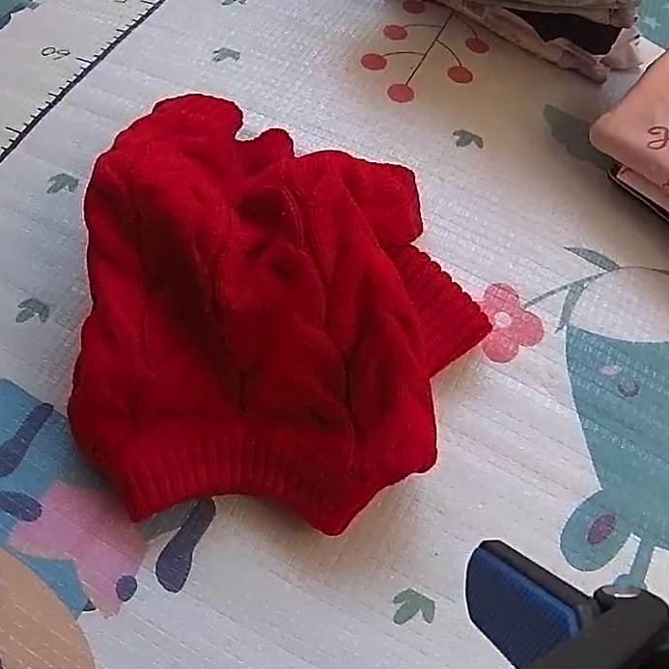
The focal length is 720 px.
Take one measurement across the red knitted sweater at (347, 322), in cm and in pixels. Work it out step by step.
Actual size: about 24.1 cm
Edge pixels: (92, 301), (485, 334)
Size in pixels = sqrt((485 - 92)^2 + (334 - 301)^2) = 394 px
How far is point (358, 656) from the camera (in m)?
0.38
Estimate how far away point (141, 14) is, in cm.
62.6
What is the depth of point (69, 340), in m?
0.47
